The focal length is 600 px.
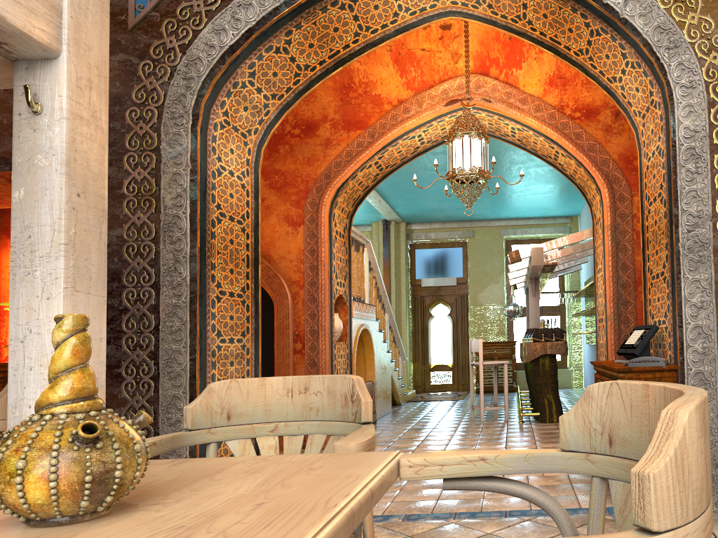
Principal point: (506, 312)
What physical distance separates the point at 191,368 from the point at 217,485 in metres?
3.70

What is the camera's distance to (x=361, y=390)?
205 centimetres

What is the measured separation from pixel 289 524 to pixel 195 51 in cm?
467

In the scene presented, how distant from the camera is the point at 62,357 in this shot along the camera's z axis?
0.98m

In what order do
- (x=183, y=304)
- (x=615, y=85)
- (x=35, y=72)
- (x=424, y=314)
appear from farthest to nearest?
(x=424, y=314) > (x=615, y=85) > (x=183, y=304) > (x=35, y=72)

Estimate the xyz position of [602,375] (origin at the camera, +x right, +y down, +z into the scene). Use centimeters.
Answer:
(90, 57, 536)

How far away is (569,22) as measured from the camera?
4995 millimetres

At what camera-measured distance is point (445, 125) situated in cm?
824

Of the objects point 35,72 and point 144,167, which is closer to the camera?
point 35,72

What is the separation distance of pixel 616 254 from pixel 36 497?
23.4 ft

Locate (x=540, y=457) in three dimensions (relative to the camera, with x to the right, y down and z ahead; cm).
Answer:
(9, 34, 139)

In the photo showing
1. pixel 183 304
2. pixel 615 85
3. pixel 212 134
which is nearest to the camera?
pixel 183 304

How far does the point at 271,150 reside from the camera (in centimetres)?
778

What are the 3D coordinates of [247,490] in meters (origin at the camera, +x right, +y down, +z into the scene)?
(-0.48, 0.34, 1.14)

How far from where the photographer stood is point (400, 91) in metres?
7.71

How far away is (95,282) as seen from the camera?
2518 mm

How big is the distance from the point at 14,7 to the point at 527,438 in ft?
21.6

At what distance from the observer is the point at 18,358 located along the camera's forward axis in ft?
7.62

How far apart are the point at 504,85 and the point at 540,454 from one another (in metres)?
7.03

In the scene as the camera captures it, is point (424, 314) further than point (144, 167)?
Yes

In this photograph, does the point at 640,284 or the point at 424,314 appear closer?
the point at 640,284

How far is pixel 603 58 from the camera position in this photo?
16.9 ft

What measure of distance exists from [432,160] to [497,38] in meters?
3.25
